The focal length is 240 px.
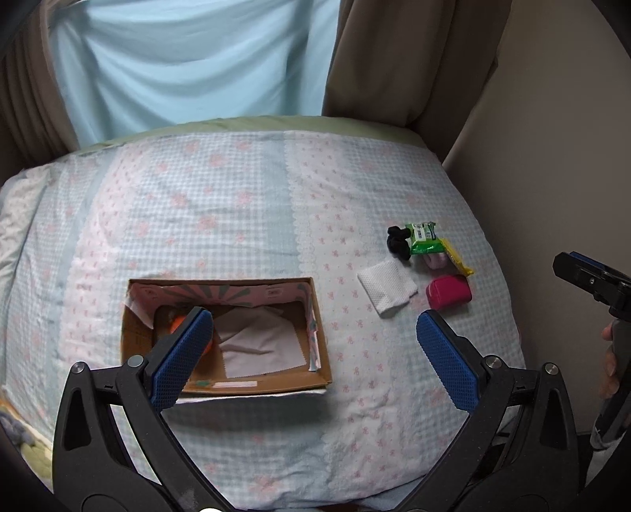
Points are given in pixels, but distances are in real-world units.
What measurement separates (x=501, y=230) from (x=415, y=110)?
1.776 ft

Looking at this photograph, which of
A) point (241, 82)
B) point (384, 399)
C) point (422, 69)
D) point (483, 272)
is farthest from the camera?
point (241, 82)

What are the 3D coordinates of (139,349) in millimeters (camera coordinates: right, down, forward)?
(-297, 181, 296)

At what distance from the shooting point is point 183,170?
1.897ft

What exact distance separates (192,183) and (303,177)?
0.294m

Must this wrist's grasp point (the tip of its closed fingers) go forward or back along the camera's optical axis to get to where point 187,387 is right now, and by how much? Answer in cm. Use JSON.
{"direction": "forward", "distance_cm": 13.7}

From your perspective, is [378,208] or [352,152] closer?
[378,208]

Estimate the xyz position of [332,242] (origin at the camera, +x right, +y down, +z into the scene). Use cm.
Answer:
(3.5, 0.2, 52.9)

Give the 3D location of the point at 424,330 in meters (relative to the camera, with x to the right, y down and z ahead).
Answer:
(0.051, 0.042, 0.101)

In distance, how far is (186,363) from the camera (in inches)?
3.21

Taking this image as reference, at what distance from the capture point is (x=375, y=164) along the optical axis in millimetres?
679

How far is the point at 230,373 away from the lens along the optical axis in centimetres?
35.8

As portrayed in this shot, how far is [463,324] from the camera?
45.4 centimetres

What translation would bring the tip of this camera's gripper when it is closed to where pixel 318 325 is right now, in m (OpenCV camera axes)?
(0.003, 0.086, 0.207)

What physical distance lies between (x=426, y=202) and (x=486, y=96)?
54.4 cm

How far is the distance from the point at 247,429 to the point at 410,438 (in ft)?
0.973

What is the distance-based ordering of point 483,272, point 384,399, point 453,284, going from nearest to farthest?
1. point 384,399
2. point 453,284
3. point 483,272

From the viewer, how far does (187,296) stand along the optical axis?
37.2 centimetres

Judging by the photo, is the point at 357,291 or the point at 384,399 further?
the point at 357,291

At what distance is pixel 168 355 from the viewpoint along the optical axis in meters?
0.073

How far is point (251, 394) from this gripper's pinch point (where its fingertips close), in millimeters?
237

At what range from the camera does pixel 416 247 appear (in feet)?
1.612

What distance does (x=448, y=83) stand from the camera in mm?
653

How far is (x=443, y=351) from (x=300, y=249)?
0.438 m

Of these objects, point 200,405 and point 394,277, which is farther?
point 394,277

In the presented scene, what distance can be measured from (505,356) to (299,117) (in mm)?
965

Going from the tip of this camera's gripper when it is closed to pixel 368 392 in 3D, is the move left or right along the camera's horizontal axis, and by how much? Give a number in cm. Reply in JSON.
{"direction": "right", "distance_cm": 9.4}
